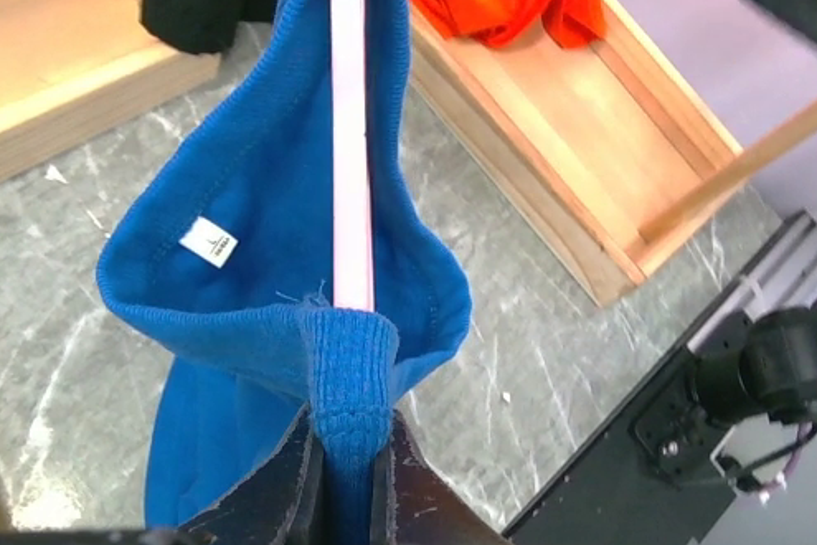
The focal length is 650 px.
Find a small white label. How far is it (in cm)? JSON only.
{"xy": [208, 240], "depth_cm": 20.8}
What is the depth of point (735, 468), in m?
0.581
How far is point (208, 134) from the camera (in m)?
0.190
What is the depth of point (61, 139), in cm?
46.1
